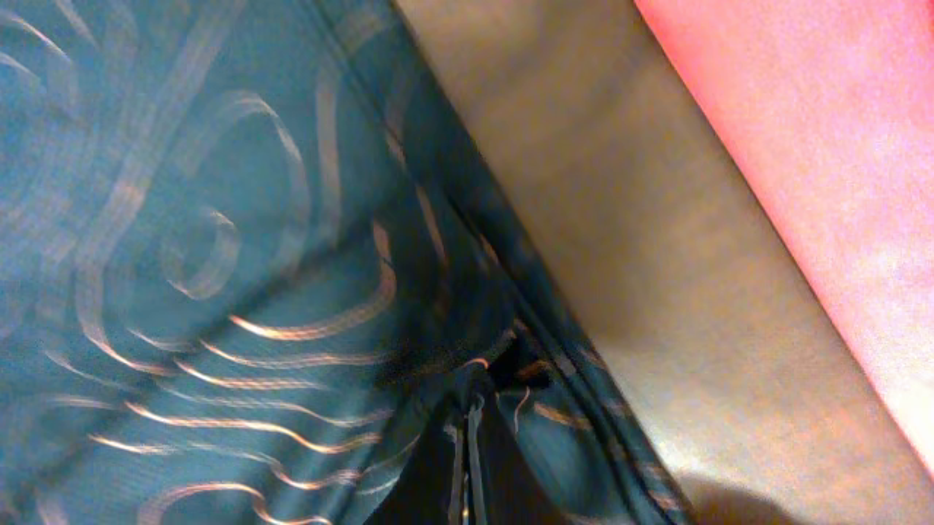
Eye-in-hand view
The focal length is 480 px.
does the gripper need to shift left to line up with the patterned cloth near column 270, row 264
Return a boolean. true
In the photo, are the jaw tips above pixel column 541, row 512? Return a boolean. True.
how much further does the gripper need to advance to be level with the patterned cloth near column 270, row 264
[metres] I'd say 0.046m.
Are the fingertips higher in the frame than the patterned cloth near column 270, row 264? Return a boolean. False.
